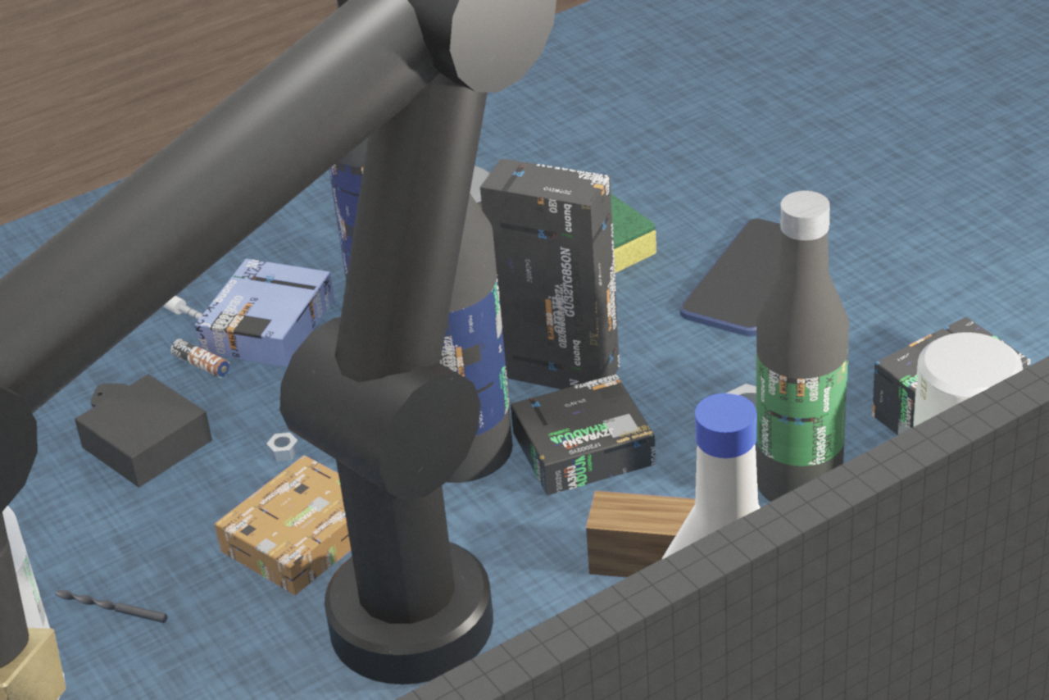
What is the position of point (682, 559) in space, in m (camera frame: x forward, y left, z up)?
(0.706, -0.056, -0.074)

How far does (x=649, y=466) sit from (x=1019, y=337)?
310 mm

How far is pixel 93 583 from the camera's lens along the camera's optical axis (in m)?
1.359

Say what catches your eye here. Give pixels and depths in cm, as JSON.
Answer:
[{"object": "phone", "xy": [737, 280], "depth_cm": 156.8}]

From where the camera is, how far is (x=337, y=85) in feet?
3.420

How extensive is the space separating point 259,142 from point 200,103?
2.628m

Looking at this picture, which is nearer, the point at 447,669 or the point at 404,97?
the point at 404,97

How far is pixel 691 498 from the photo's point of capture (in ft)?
4.339

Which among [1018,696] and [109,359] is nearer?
[1018,696]

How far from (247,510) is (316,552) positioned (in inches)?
2.50

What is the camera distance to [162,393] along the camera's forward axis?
1472 millimetres

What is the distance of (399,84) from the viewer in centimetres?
105.9

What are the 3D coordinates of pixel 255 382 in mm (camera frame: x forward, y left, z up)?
(1522, 205, -25)

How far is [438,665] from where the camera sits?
1.256 meters

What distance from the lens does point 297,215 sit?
1.698 m

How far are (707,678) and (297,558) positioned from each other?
0.640m

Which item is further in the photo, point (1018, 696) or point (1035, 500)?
point (1018, 696)

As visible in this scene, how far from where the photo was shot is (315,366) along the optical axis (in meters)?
1.172
